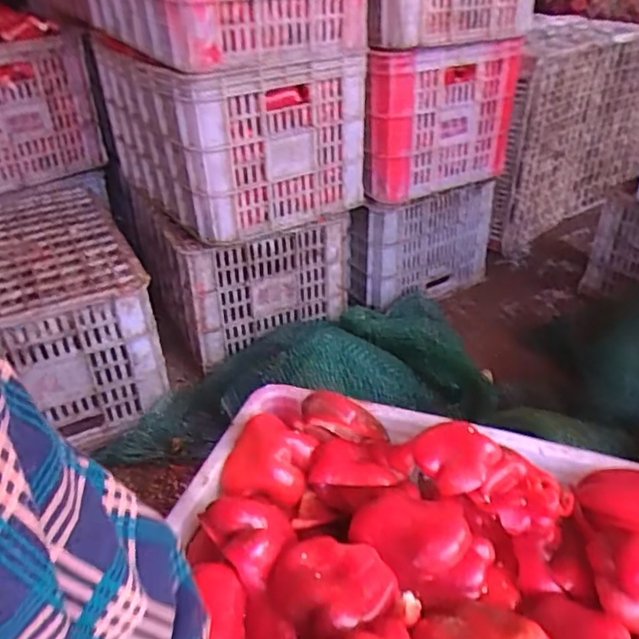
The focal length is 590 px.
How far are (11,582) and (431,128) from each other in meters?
1.11

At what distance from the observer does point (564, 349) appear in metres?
1.16

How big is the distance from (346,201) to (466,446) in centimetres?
65.4

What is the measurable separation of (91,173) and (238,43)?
60.5 centimetres

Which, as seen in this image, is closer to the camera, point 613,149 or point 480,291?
point 480,291

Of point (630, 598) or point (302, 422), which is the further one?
point (302, 422)

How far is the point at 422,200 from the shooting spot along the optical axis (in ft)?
4.06

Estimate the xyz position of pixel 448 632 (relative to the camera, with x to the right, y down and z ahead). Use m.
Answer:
(0.101, 0.247, 0.468)

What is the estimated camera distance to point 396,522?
52.9 cm

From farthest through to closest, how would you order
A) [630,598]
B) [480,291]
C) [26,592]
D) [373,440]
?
[480,291], [373,440], [630,598], [26,592]

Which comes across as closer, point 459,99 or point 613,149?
point 459,99

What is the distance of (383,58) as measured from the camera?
3.277 feet

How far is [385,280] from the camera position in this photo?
1.33 meters

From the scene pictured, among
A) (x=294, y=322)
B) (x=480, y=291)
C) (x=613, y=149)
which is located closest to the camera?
(x=294, y=322)

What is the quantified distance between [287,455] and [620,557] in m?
0.31

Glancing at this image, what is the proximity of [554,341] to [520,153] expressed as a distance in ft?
1.80

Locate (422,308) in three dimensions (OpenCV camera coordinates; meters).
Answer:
(0.219, -0.022, 1.259)

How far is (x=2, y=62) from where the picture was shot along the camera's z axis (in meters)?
1.08

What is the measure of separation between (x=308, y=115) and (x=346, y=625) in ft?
2.51

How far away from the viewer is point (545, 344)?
1.19 m

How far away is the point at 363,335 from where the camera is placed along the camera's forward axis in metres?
1.18

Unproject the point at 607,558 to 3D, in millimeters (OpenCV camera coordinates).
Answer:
(251, 208, 517)

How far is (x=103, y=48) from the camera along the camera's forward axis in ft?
3.49
